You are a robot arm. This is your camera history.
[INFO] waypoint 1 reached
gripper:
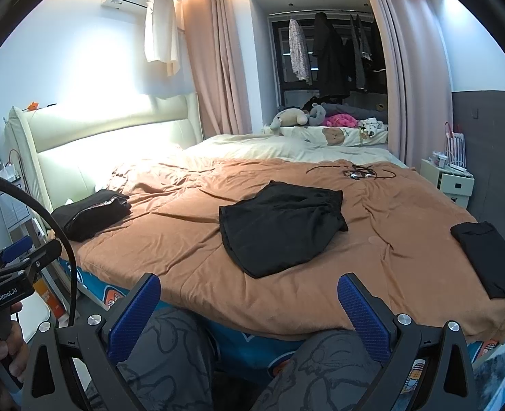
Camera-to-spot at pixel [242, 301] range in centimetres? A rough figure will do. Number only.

34

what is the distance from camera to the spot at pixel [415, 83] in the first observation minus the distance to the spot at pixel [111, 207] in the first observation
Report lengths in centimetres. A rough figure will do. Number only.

63

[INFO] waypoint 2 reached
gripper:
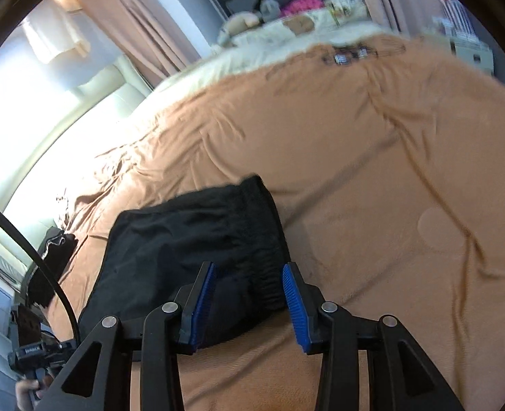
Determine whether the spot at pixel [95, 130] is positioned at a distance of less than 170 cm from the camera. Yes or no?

Yes.

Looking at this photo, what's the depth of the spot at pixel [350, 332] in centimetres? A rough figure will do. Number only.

6

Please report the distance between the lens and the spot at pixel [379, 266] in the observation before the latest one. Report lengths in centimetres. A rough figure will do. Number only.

39

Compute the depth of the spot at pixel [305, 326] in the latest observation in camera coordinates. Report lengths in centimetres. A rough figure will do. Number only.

7

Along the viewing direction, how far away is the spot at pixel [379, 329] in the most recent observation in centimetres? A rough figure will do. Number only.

6

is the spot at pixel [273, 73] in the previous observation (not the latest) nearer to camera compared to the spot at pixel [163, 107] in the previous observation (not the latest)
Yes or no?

No.

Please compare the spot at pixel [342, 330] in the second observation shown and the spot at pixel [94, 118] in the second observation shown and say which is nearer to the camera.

spot at pixel [342, 330] in the second observation shown

